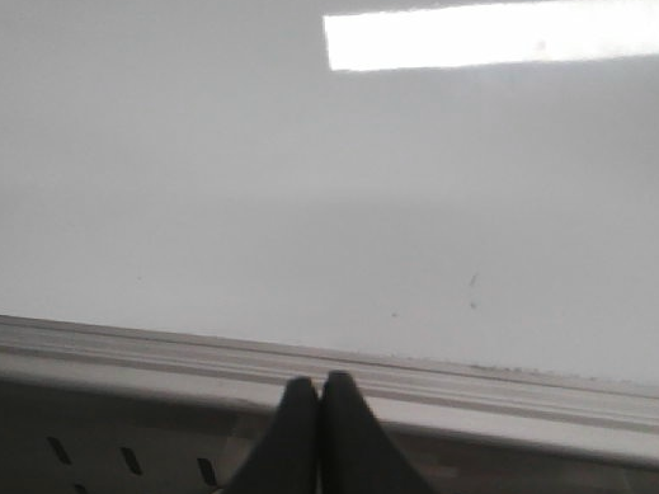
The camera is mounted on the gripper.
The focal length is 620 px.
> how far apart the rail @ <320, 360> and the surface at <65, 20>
roughly 0.141 m
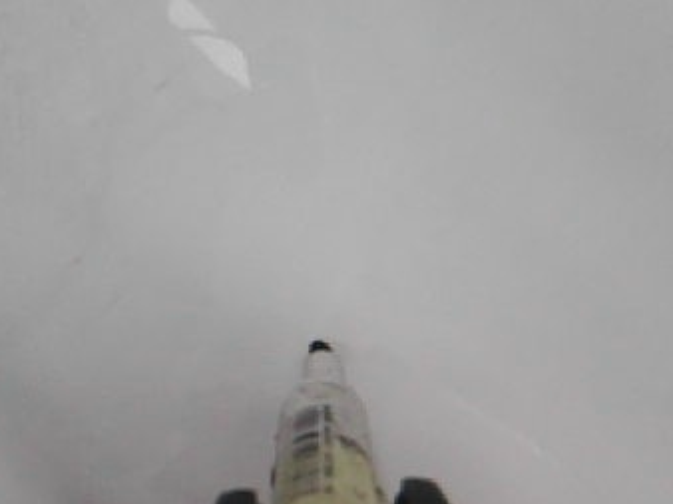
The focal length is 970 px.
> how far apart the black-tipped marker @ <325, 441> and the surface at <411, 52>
roughly 0.097 m
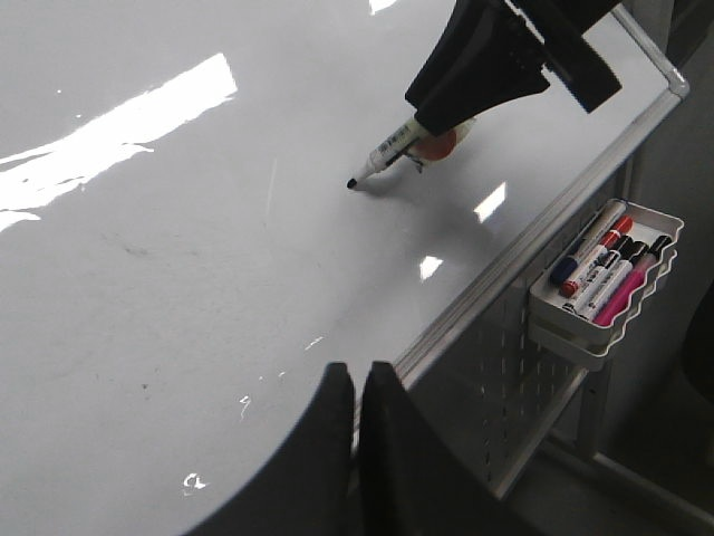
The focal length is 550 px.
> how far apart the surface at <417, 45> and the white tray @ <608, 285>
roughly 0.329 m
